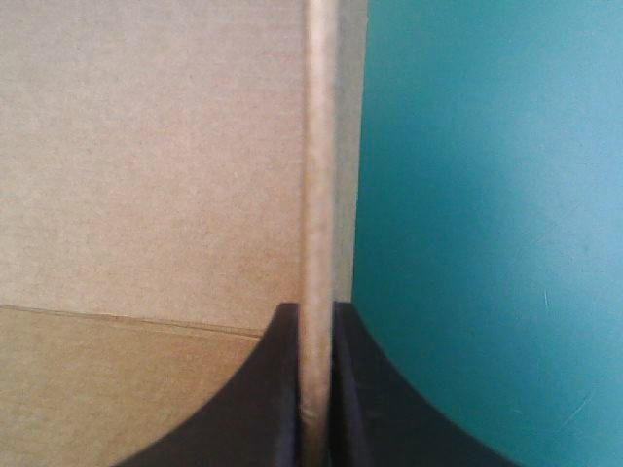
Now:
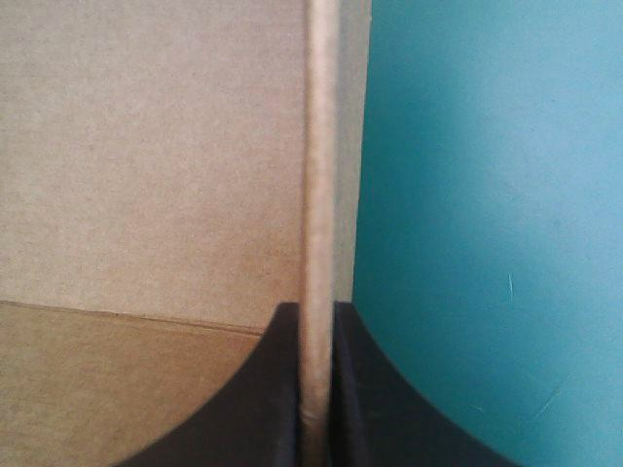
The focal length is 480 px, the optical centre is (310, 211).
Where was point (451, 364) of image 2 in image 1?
[493, 371]
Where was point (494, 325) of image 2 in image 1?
[532, 336]
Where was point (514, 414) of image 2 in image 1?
[551, 417]
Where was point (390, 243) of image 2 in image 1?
[439, 263]
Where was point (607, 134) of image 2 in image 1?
out of view
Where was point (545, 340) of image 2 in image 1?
[578, 350]
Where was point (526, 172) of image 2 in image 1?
[560, 203]
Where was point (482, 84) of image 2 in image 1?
[520, 129]
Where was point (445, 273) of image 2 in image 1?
[488, 290]
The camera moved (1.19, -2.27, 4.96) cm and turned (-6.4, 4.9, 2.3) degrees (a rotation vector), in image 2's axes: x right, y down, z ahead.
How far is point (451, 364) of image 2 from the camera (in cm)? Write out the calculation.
In image 1: (493, 371)
Lens distortion: small
With the camera's turn undone = (493, 371) rotated by (6.4, -4.9, -2.3) degrees = (448, 304)
Disparity in y = 304 - 364 = -60 px
Pixels from centre = 304 - 211 = 93 px
Depth = (focal length × move down - pixels from centre × move ahead) / disparity = (480 × (-2.27) - 93 × 4.96) / (-60) = (-1089.6 - 461.28) / (-60) = -1550.88 / (-60) = 25.8 cm
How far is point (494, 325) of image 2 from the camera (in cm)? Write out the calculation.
In image 1: (532, 336)
Lens distortion: small
With the camera's turn undone = (532, 336) rotated by (6.4, -4.9, -2.3) degrees = (483, 269)
Disparity in y = 269 - 325 = -56 px
Pixels from centre = 269 - 211 = 58 px
Depth = (focal length × move down - pixels from centre × move ahead) / disparity = (480 × (-2.27) - 58 × 4.96) / (-56) = (-1089.6 - 287.68) / (-56) = -1377.28 / (-56) = 24.6 cm
